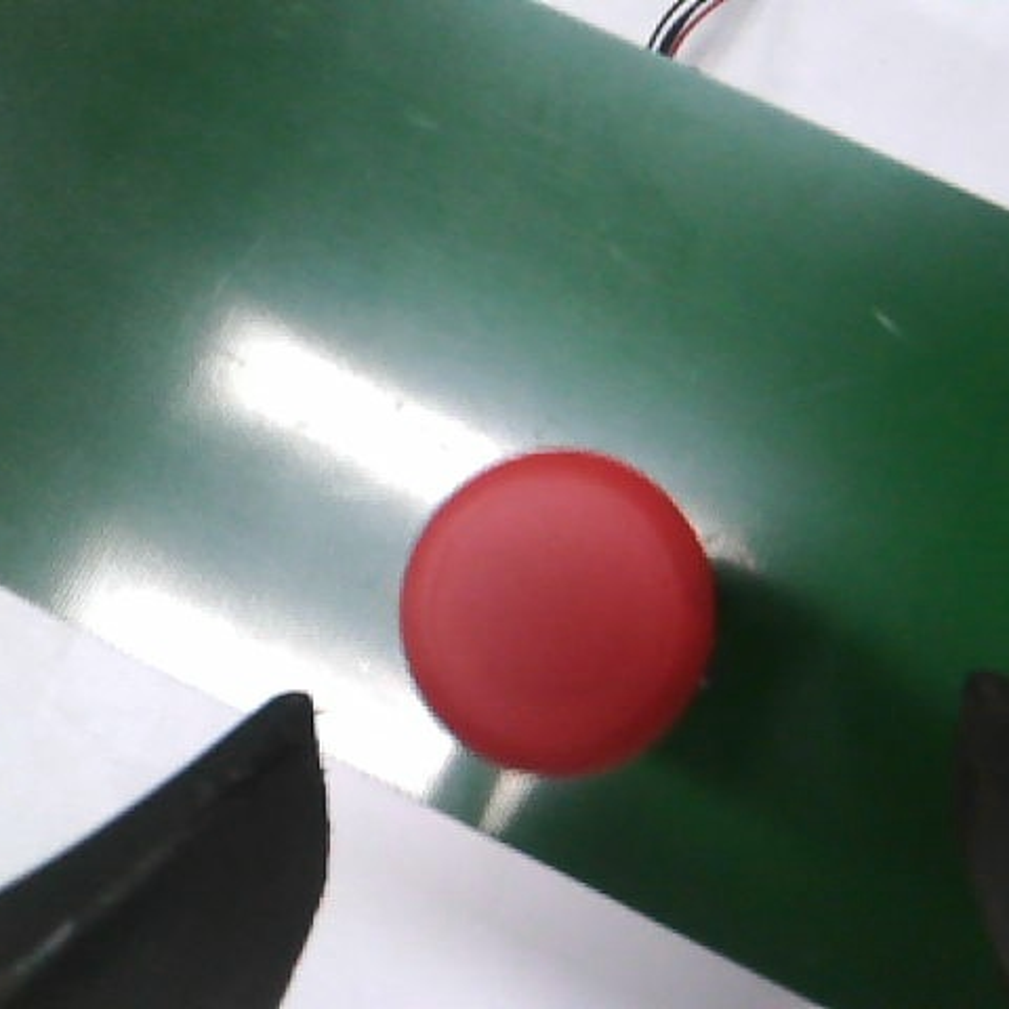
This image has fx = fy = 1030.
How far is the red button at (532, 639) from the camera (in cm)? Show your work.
Real size ≈ 3.2 cm
Edge pixels: (448, 724), (672, 500)
Apparent size = √((672 − 448)² + (724 − 500)²) = 317 px
Distance = focal length × real size / apparent size = 1030 × 3.2 / 317 = 10.4 cm
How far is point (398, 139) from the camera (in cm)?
20.9
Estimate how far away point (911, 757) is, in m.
0.193
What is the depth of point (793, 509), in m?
0.199
